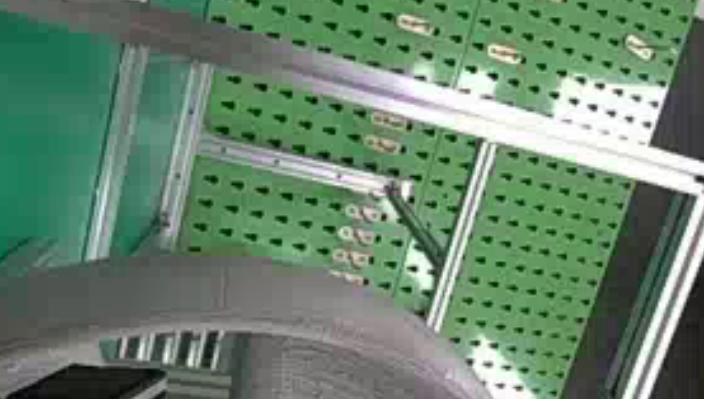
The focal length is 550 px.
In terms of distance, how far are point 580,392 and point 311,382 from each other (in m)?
1.446

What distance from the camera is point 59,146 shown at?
53.2 centimetres

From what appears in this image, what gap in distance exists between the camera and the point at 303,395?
0.211 metres

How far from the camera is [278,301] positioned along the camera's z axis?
177 millimetres

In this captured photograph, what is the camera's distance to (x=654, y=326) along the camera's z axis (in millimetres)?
332

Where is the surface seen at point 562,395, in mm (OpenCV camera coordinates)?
(569, 528, 1432)

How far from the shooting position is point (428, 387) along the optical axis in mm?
196

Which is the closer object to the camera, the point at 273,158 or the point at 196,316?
the point at 196,316

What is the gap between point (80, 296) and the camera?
16.8 centimetres

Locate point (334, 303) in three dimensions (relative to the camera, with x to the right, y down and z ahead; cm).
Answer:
(-0.5, 3.4, 18.5)

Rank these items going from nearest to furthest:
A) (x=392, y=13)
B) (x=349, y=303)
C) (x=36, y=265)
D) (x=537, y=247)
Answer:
(x=349, y=303), (x=36, y=265), (x=392, y=13), (x=537, y=247)

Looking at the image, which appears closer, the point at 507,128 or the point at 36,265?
the point at 507,128

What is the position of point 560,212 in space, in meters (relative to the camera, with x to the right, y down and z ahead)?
(0.480, 0.030, 1.213)

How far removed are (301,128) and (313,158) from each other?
0.067 meters

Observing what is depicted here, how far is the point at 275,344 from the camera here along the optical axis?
0.203 m

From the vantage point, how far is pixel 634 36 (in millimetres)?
1136

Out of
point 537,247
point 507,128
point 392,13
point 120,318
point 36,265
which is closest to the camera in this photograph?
point 120,318

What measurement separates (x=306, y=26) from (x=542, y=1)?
493 mm

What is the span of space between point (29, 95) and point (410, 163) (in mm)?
792

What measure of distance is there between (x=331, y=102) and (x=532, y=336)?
730 millimetres

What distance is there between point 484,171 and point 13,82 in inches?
19.46

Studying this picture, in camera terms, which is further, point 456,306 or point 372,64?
point 456,306

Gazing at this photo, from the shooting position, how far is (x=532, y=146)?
0.983ft
